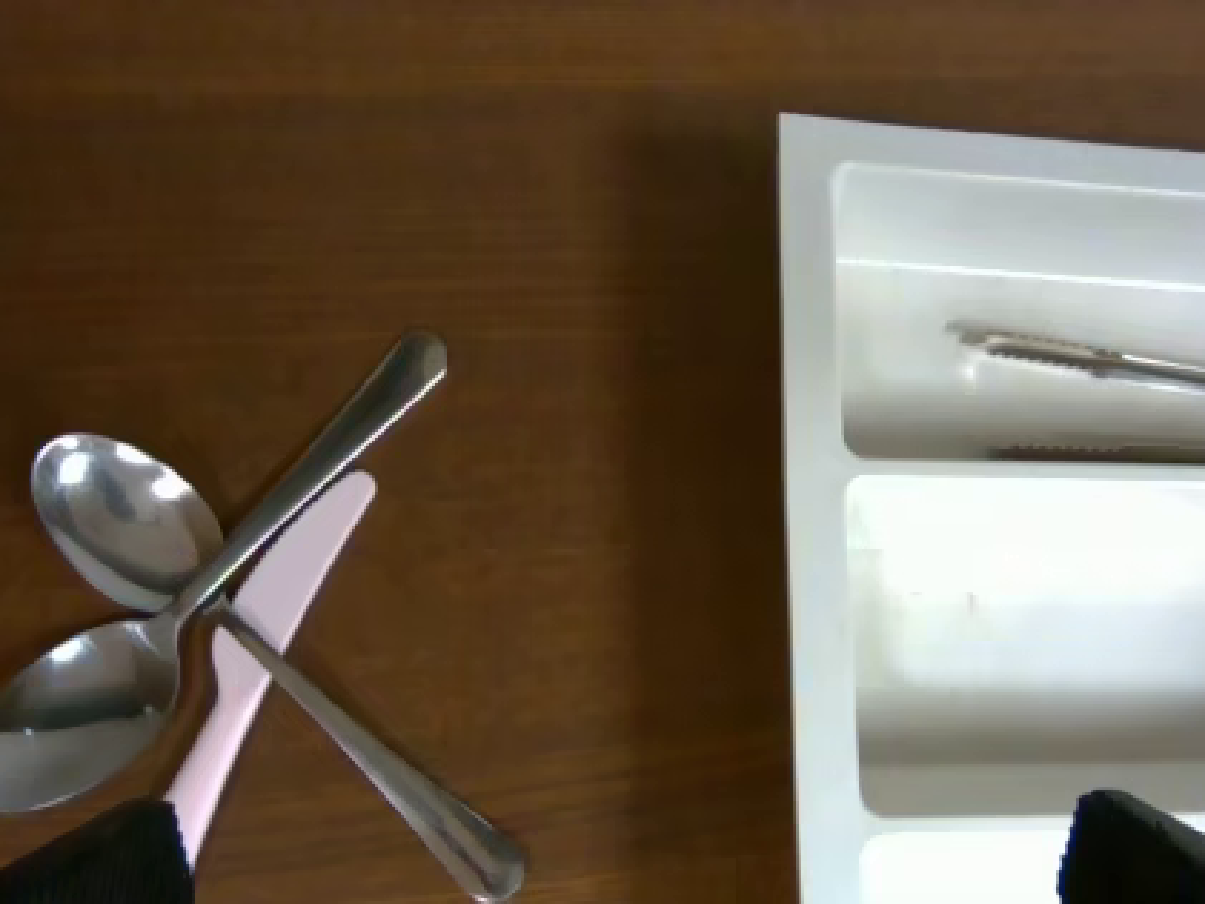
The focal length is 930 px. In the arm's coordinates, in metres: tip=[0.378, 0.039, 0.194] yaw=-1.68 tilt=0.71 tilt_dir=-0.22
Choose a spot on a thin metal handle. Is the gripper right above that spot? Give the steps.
Thin metal handle: pixel (479, 856)
Where the gripper would land: (566, 784)
Error right in the picture ≈ -0.026 m
Error up in the picture ≈ -0.021 m
Picture right, in the arm's axes = (cos(yaw), sin(yaw)) = (cos(-1.68), sin(-1.68)) = (-0.109, -0.994)
Picture up, in the arm's axes = (-sin(yaw), cos(yaw)) = (0.994, -0.109)
Move = error right × picture right + error up × picture up = -0.026 × (-0.109, -0.994) + (-0.021) × (0.994, -0.109) = (-0.018, 0.028) m
Target = tip + move = (0.378, 0.039) + (-0.018, 0.028) = (0.360, 0.067) m
Length of the move = √((-0.018)² + 0.028²) = 0.033 m
Lined up (within 0.02 m)? 0.033 ≥ 0.02, so no
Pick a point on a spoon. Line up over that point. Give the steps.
Spoon: pixel (72, 719)
Where the gripper would land: (566, 784)
Error right in the picture ≈ -0.143 m
Error up in the picture ≈ 0.018 m
Picture right, in the arm's axes = (cos(yaw), sin(yaw)) = (cos(-1.68), sin(-1.68)) = (-0.109, -0.994)
Picture up, in the arm's axes = (-sin(yaw), cos(yaw)) = (0.994, -0.109)
Move = error right × picture right + error up × picture up = -0.143 × (-0.109, -0.994) + 0.018 × (0.994, -0.109) = (0.033, 0.140) m
Target = tip + move = (0.378, 0.039) + (0.033, 0.140) = (0.411, 0.179) m
Length of the move = √(0.033² + 0.140²) = 0.144 m
Lined up before moving (within 0.02 m)? 0.144 ≥ 0.02, so no
